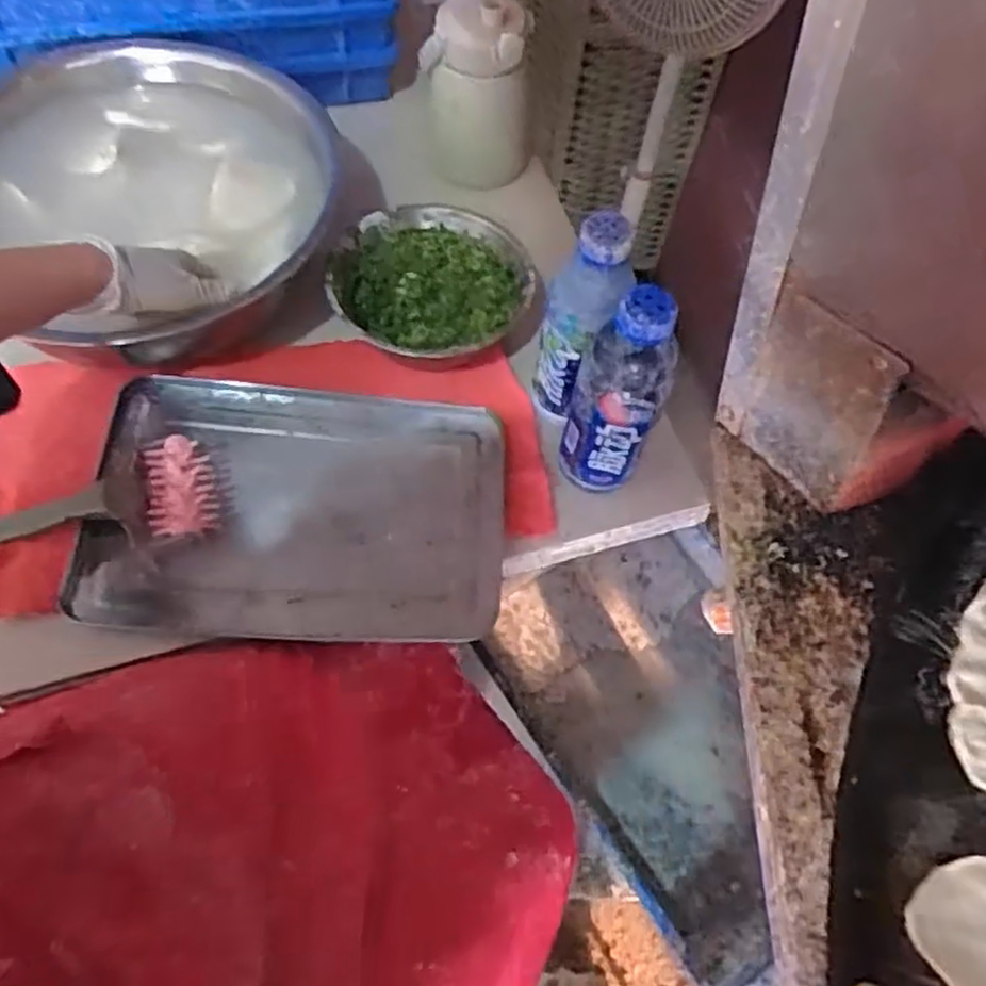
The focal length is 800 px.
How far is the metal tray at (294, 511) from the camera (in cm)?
67.8
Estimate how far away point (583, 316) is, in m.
0.629
